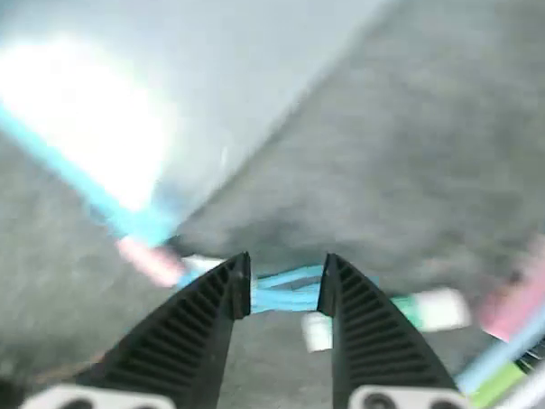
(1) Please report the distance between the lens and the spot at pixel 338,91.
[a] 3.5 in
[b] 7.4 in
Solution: b
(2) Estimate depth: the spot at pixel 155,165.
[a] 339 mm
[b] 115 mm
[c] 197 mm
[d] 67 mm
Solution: c
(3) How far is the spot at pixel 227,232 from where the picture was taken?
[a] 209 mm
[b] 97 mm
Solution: a
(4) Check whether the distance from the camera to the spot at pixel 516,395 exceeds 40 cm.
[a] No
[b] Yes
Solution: a
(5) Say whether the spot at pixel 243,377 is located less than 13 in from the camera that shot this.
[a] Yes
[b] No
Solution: a
